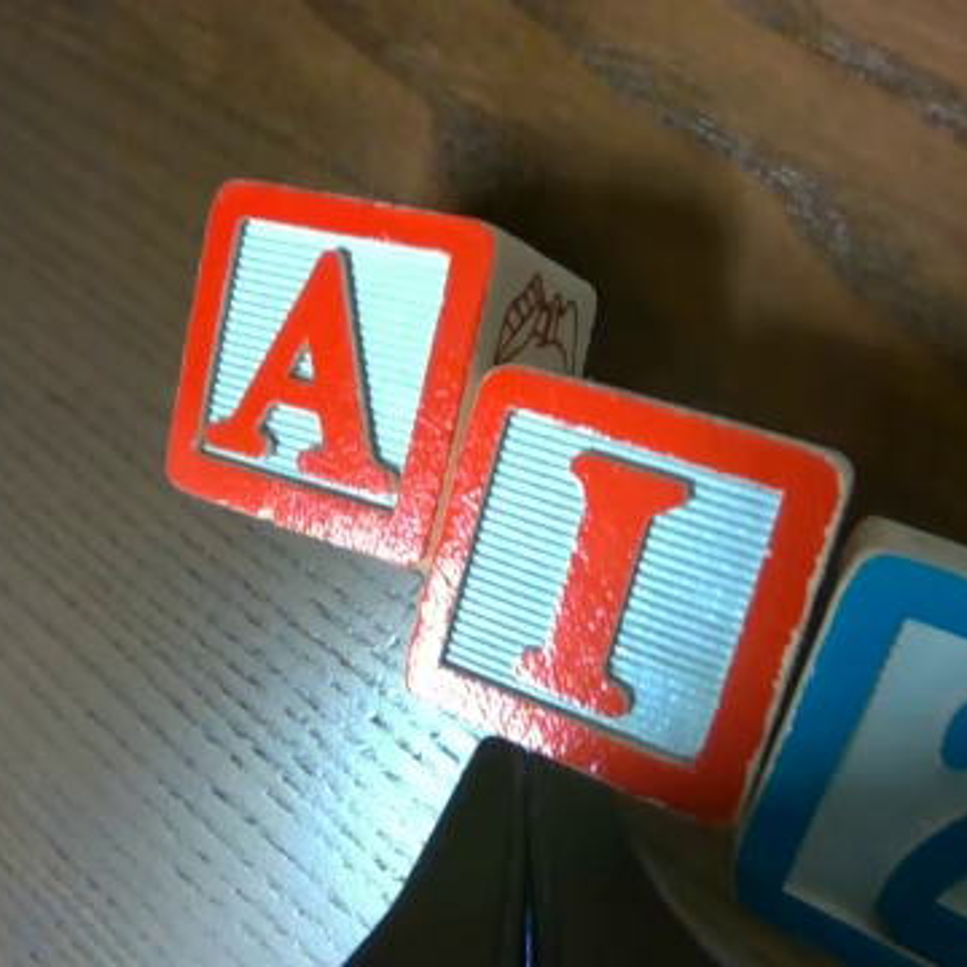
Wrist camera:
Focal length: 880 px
Suppose the left side of the image were blacked out. Would the cube at pixel x=640, y=514 be hidden? Answer: no
Would cropping away the right half of this picture keep the cube at pixel x=640, y=514 in view? Answer: no
